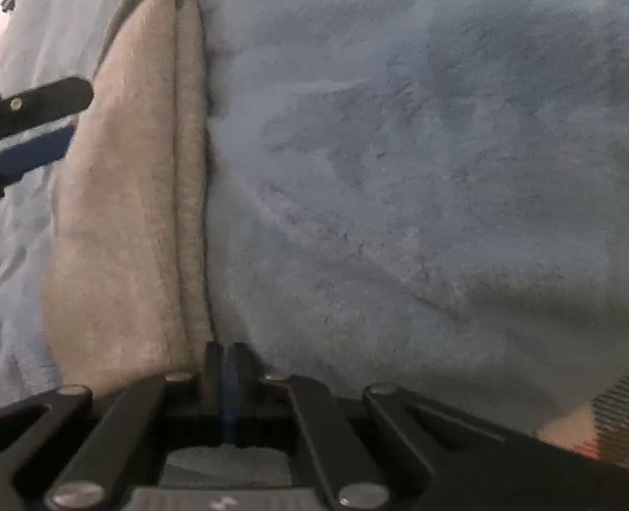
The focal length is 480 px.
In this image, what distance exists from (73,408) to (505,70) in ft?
0.391

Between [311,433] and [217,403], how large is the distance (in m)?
0.024

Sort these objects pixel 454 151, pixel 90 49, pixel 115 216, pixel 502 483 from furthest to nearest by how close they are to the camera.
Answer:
pixel 90 49 > pixel 115 216 > pixel 454 151 > pixel 502 483

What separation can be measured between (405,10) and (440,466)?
4.84 inches

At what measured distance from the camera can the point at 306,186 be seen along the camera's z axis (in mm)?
143

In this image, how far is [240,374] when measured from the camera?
10.2 centimetres

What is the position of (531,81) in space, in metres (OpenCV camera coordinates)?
(0.054, -0.040, 0.105)

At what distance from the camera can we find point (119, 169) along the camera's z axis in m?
0.171

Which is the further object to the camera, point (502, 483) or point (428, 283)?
point (428, 283)

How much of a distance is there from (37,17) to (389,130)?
762 millimetres

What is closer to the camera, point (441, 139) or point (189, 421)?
point (189, 421)

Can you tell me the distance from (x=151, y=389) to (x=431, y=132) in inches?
3.54

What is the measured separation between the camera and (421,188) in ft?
0.395

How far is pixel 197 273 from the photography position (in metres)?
0.156

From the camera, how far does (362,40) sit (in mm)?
144

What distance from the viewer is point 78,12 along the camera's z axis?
44.0 cm

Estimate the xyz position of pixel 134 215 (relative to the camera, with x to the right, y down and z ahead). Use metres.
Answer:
(-0.062, -0.014, 0.162)

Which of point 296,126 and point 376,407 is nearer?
point 376,407

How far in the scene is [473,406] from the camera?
0.111 meters

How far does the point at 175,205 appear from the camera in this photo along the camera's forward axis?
0.166 metres

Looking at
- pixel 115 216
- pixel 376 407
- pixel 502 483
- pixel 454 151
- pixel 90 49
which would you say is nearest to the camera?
pixel 502 483

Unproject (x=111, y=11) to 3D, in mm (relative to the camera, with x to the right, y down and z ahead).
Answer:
(-164, -209, 354)
